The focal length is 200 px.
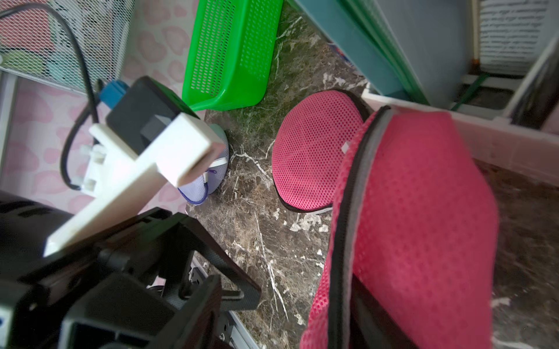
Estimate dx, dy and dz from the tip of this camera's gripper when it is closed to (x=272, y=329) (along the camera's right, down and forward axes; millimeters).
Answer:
(-9, 177, 214)

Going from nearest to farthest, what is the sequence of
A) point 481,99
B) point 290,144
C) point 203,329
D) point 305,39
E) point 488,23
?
point 203,329 < point 488,23 < point 481,99 < point 290,144 < point 305,39

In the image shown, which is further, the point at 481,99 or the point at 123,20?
the point at 123,20

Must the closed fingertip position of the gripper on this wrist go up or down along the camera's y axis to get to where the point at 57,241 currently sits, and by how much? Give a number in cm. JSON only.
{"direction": "up", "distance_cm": 2.4}

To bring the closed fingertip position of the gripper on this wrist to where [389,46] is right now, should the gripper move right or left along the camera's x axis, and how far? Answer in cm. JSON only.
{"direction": "right", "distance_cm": 6.2}

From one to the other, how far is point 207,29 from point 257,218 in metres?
0.474

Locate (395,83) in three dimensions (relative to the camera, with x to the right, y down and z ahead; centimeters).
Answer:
(8.5, -6.1, 14.0)

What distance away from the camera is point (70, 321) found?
6.5 cm

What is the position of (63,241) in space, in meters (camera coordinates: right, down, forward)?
(-0.092, 0.027, 0.084)

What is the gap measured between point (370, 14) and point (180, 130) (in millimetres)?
103

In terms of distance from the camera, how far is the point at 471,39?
0.471 ft

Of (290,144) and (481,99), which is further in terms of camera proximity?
(290,144)

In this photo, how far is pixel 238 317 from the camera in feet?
1.224

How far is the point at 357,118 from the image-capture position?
0.758 ft

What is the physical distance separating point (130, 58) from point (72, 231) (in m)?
0.623

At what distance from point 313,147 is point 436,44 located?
15.4 cm

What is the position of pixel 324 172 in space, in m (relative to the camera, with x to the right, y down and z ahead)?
(0.060, -0.004, 0.249)

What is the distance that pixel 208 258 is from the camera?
0.466 feet

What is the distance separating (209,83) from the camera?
0.526 meters

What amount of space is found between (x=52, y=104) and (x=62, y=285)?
610 millimetres

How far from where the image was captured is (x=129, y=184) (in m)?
0.093

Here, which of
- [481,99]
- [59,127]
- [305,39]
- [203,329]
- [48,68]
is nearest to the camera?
[203,329]

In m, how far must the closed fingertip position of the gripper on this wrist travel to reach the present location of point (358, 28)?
0.129

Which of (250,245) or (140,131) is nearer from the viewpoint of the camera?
(140,131)

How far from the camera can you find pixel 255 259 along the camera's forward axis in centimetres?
36.0

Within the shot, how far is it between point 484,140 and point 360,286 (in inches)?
4.97

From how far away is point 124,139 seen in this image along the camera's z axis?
0.095m
